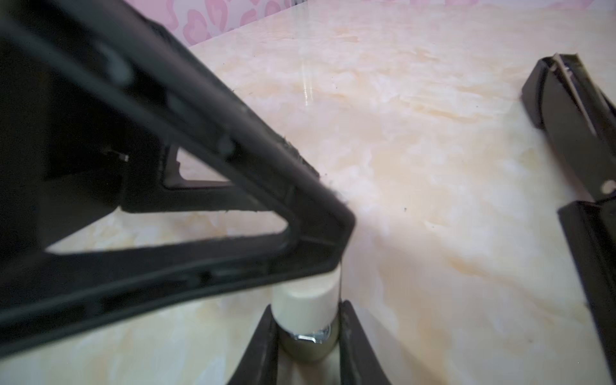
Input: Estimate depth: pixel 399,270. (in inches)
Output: I'd estimate 4.3 inches.
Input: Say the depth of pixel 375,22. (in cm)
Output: I'd estimate 37.7 centimeters.
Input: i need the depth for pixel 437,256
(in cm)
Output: I'd say 11.2 centimeters.
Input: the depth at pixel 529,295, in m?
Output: Roughly 0.097 meters from the viewpoint.
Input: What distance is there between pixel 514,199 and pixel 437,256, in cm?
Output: About 6.4 centimeters apart.
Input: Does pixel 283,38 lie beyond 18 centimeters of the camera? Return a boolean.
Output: true
